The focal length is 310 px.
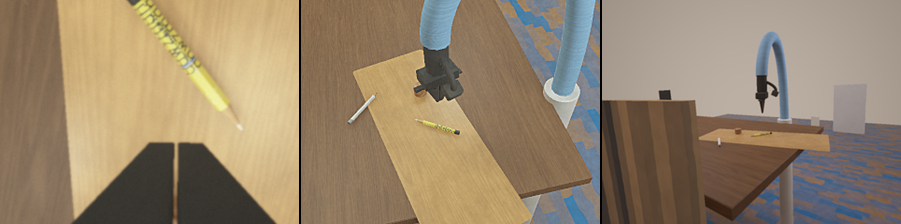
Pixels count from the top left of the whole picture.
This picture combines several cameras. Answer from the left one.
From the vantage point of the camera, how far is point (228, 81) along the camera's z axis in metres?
0.19

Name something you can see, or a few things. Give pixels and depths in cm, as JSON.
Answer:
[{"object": "pencil", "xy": [177, 49], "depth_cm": 17.7}]

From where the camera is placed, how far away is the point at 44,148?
235mm

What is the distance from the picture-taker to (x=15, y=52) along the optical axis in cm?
20.0

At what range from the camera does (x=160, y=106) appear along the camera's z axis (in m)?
0.21

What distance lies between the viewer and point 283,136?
0.687 feet

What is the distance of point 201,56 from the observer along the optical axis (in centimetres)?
18.8
